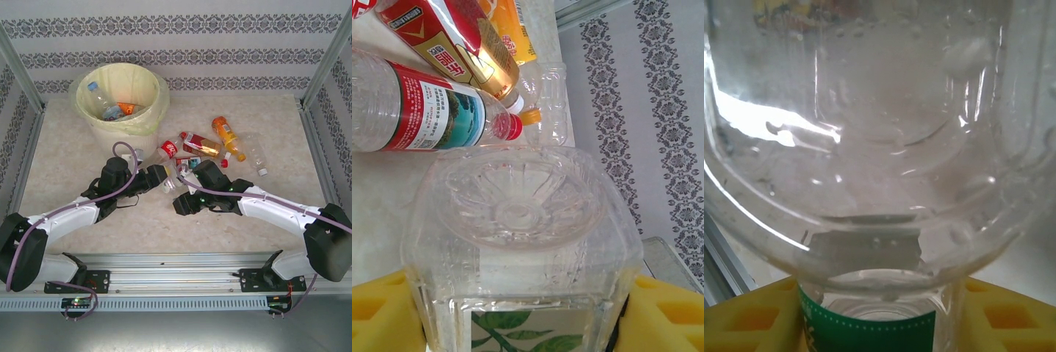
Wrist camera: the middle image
Prompt: Let me know whether the leaf label at (x=534, y=333) is farther from the camera than 49 millimeters. Write 1 for yes and 0 for no.
Response: 1

Prompt: does point (x=452, y=99) sit closer to the lens than point (x=691, y=303) does
Write 1 for yes and 0 for no.
Response: 0

Prompt: For point (x=574, y=227) and point (x=563, y=69), whose distance to the camera is larger?
Response: Point (x=563, y=69) lies farther out.

